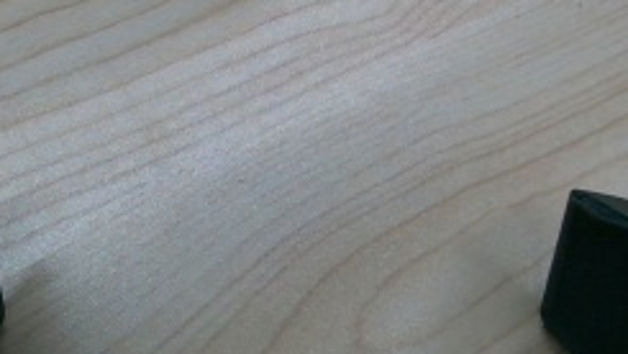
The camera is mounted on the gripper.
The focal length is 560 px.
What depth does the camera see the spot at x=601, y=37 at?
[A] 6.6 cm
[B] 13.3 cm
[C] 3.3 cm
B

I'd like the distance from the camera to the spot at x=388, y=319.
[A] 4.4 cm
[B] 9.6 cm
B

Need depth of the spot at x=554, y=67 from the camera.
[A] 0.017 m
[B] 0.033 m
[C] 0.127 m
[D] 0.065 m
C

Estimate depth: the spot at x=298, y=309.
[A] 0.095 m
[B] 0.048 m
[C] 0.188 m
A

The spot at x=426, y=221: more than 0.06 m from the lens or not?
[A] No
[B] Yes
B

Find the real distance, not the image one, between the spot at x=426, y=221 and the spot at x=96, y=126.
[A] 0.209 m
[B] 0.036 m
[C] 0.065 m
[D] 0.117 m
C

